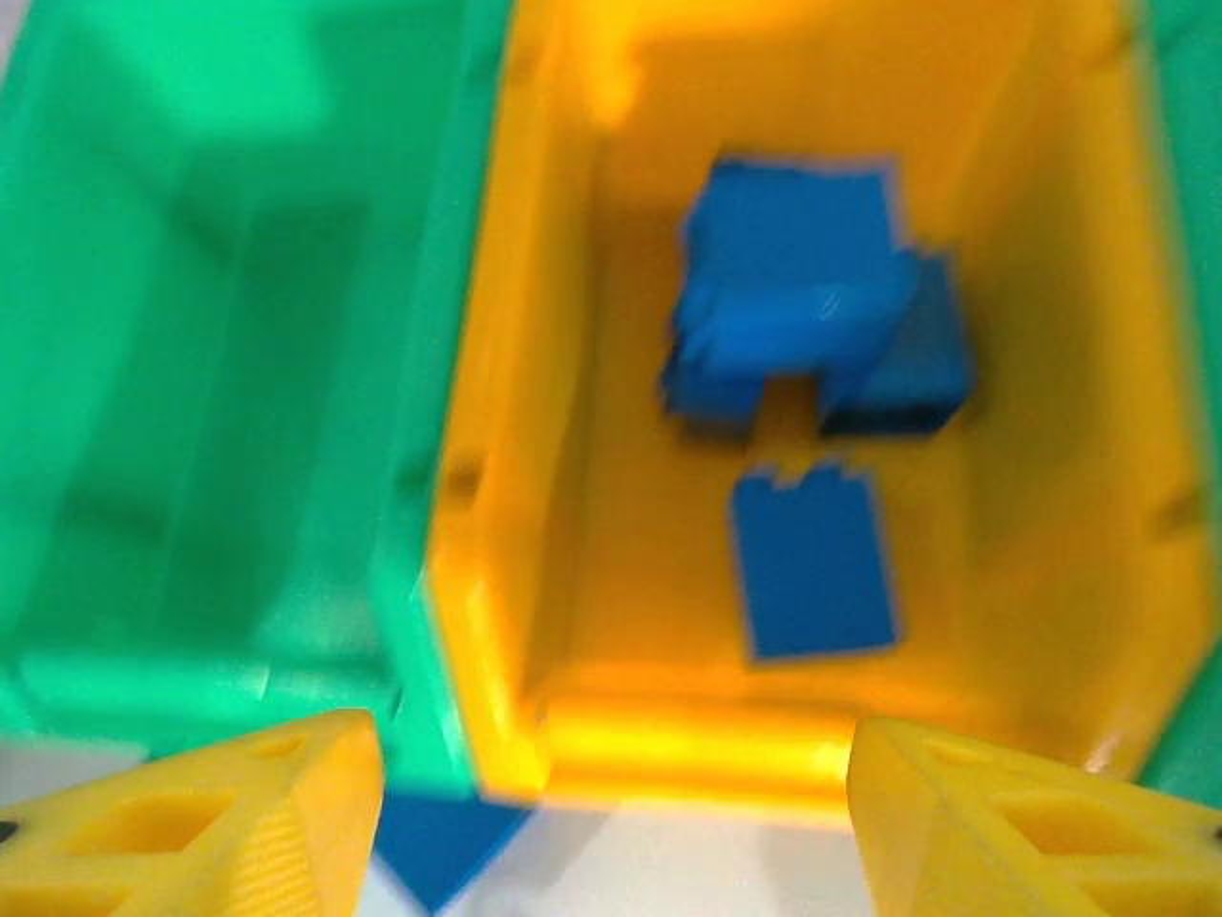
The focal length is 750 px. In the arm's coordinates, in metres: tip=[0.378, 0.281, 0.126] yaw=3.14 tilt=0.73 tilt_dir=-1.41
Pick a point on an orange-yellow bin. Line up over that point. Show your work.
Orange-yellow bin: at (728, 736)
Where the gripper would land: (656, 732)
Error right in the picture ≈ 0.014 m
Error up in the picture ≈ -0.001 m
Picture right, in the arm's axes = (cos(yaw), sin(yaw)) = (cos(3.14), sin(3.14)) = (-1.000, 0.002)
Picture up, in the arm's axes = (-sin(yaw), cos(yaw)) = (-0.002, -1.000)
Move = error right × picture right + error up × picture up = 0.014 × (-1.000, 0.002) + (-0.001) × (-0.002, -1.000) = (-0.014, 0.001) m
Goal = tip + move = (0.378, 0.281) + (-0.014, 0.001) = (0.364, 0.282) m
Distance to move = √((-0.014)² + 0.001²) = 0.014 m
Already lined up (within 0.02 m)? 0.014 < 0.02, so yes
